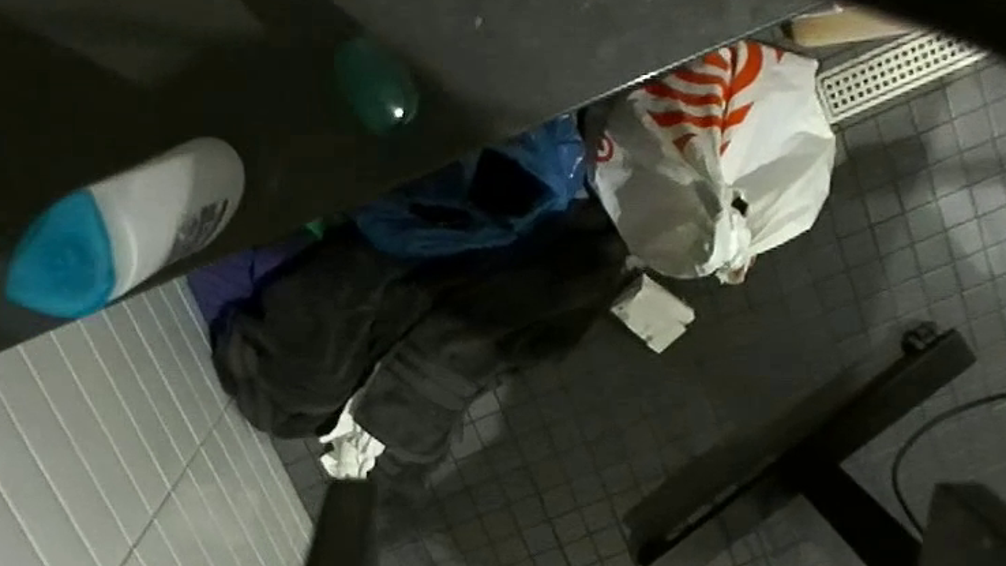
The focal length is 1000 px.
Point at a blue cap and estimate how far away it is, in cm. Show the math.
Position in the image: (62, 262)
Edges: (48, 314), (89, 191)
Size in the image = √((89 - 48)² + (314 - 191)²) = 130 px
Physical size ≈ 4.7 cm
Distance from the camera = focal length · physical size / size in the image = 1000 · 4.7 / 130 = 36.2 cm
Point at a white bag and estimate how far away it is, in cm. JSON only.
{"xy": [716, 150], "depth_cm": 126.6}
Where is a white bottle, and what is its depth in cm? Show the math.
Position in the image: (141, 218)
Edges: (96, 182), (150, 273)
Size in the image = √((150 - 96)² + (273 - 182)²) = 106 px
Physical size ≈ 4.0 cm
Distance from the camera = focal length · physical size / size in the image = 1000 · 4.0 / 106 = 37.7 cm
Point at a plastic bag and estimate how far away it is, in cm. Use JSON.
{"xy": [485, 198], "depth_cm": 129.9}
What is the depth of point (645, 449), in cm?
168.3
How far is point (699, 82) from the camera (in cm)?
135.0
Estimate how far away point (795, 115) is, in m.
1.415
